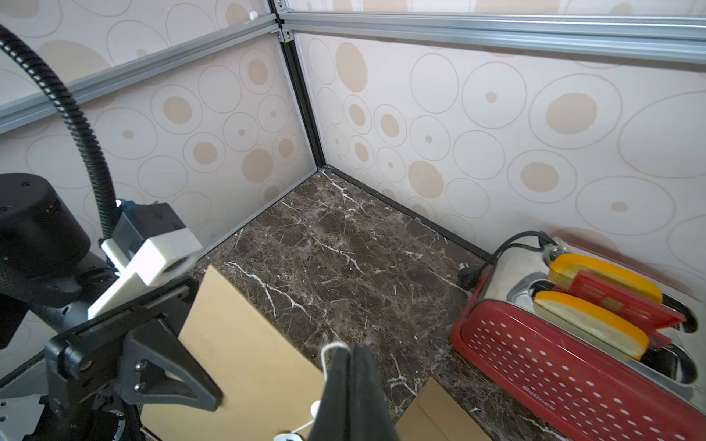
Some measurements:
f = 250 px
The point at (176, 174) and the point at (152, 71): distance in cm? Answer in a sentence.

The actual distance between the point at (176, 174) and the point at (152, 71) is close to 22.1cm.

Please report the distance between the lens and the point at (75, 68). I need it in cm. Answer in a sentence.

From the viewpoint of this photo, the point at (75, 68) is 44.8cm away.

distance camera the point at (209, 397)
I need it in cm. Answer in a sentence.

From where the picture was taken, the point at (209, 397) is about 18.5cm away.

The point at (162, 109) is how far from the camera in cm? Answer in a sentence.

Relative to the camera, the point at (162, 109) sits at a depth of 56.0cm.

